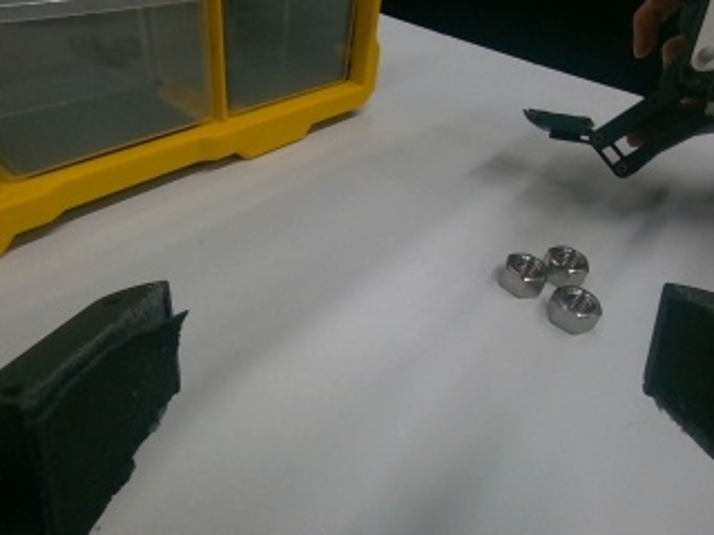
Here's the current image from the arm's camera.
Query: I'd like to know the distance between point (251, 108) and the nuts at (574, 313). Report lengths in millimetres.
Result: Around 219 mm
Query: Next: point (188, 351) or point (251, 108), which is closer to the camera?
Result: Point (188, 351)
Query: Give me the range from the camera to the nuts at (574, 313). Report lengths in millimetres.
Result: Around 219 mm
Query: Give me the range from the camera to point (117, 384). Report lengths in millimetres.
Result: Around 75 mm
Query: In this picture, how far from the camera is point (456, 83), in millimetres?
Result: Around 461 mm
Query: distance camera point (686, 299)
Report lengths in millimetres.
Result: Around 78 mm
